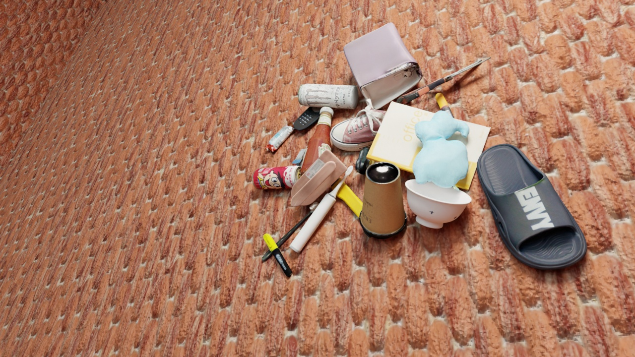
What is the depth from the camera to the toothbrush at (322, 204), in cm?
98.1
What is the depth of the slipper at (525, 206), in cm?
75.0
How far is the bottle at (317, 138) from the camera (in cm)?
109.8
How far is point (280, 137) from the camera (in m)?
1.203
